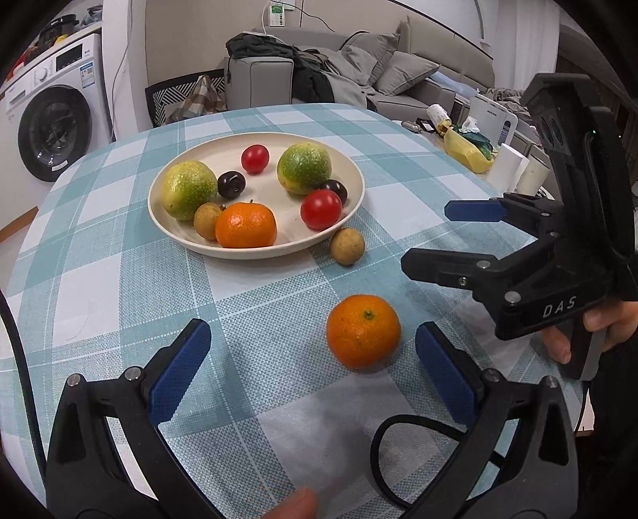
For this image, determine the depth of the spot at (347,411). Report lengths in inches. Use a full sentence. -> The spot at (347,411) appears at a camera distance of 4.3in.
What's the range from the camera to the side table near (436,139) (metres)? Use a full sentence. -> From the viewpoint of this photo, the side table near (436,139) is 0.714m away.
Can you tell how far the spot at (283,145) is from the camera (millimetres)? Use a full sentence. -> Seen from the camera, the spot at (283,145) lies at a depth of 274mm.
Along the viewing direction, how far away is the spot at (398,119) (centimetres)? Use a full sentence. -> From the lens, the spot at (398,119) is about 117.9cm away.
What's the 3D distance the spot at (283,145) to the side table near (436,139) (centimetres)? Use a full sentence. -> A string stretched from the spot at (283,145) to the side table near (436,139) would measure 69.4cm.
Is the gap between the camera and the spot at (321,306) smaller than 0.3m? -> Yes.
